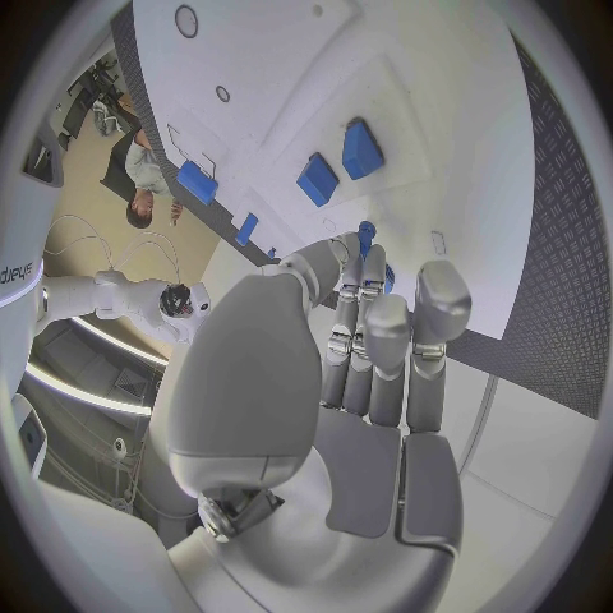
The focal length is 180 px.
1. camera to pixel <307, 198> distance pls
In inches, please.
~5.9in
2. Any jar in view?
No
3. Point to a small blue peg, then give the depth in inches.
<367, 235>, 4.5in
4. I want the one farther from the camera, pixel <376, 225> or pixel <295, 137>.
Pixel <376, 225>
